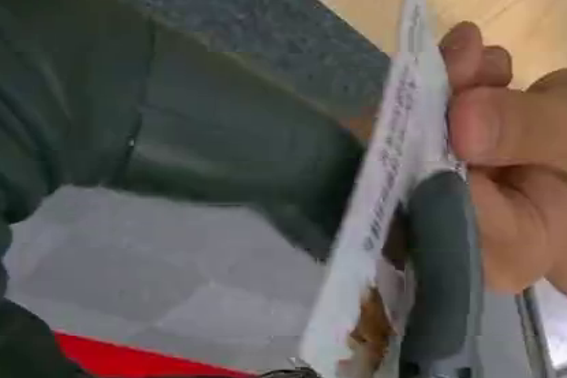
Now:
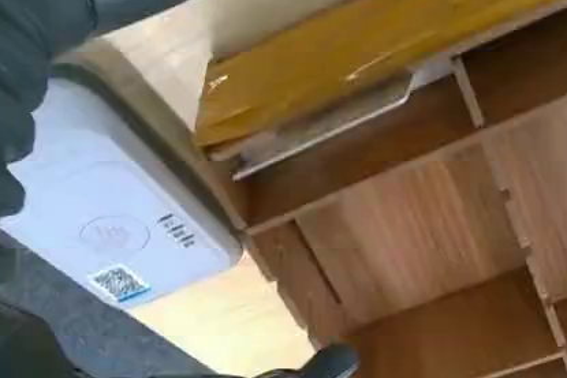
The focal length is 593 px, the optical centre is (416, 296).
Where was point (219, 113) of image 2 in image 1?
out of view
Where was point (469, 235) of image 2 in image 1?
out of view
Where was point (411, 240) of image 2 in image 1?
out of view
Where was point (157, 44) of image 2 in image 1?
out of view
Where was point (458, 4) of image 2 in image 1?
out of view
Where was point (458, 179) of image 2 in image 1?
out of view
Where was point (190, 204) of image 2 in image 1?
out of view
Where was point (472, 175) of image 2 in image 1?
out of view
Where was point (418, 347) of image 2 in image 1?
out of view
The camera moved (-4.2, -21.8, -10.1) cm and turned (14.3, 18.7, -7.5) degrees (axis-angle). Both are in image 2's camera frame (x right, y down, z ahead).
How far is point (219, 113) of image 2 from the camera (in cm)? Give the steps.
In image 1: out of view, so can't triangulate
Depth by eye ≈ 24.2 cm
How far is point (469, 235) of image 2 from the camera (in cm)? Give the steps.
In image 1: out of view, so can't triangulate
Depth by eye ≈ 30.6 cm
